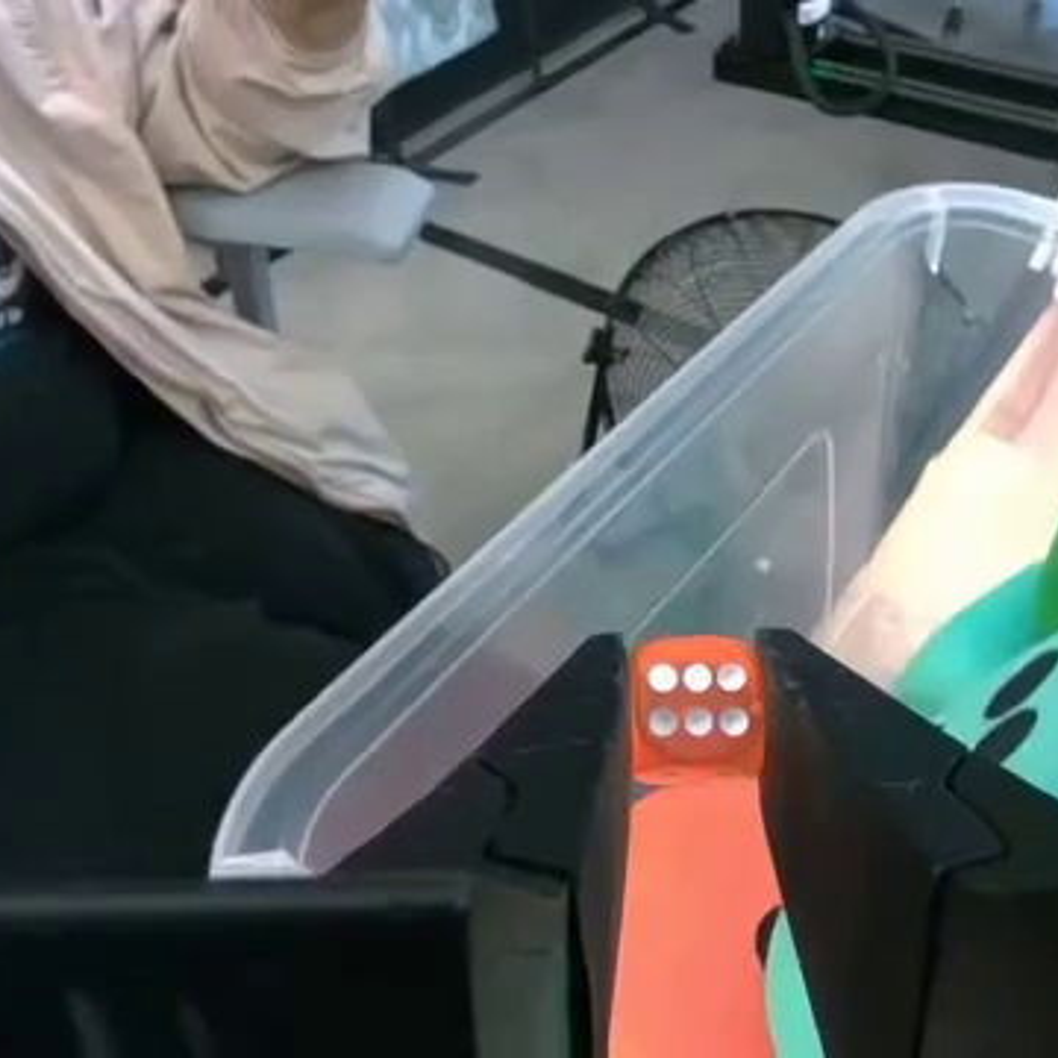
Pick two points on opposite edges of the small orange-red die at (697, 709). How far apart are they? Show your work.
Actual size ≈ 1.4 cm
Endpoints: (697, 636), (697, 774)
Size in the image = 774 - 636 = 138 px
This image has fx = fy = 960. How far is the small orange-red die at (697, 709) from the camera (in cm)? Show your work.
Distance = focal length * actual size / size in the image = 960 * 1.4 / 138 = 9.7 cm
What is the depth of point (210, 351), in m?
0.702
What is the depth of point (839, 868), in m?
0.077
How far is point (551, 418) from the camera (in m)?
1.629
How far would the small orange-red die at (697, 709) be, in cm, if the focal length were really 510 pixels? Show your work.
Distance = focal length * actual size / size in the image = 510 * 1.4 / 138 = 5.2 cm
